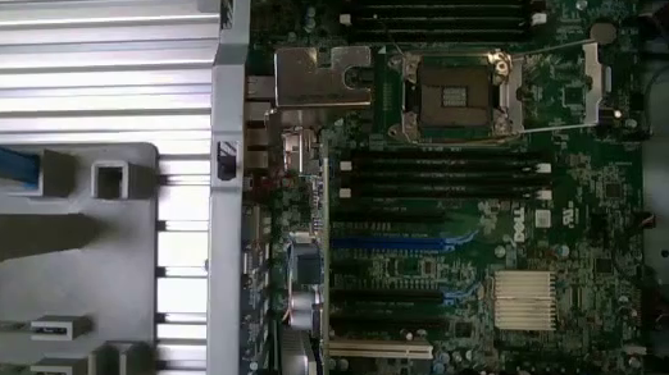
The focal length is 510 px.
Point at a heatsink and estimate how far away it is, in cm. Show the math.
Location: (526, 292)
Edges: (495, 300), (555, 300)
Size in the image = 555 - 495 = 60 px
Actual size ≈ 4.6 cm
Distance = focal length · actual size / size in the image = 510 · 4.6 / 60 = 39.1 cm
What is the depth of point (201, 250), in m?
0.422
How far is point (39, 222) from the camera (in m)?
0.350
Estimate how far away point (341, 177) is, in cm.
39.2
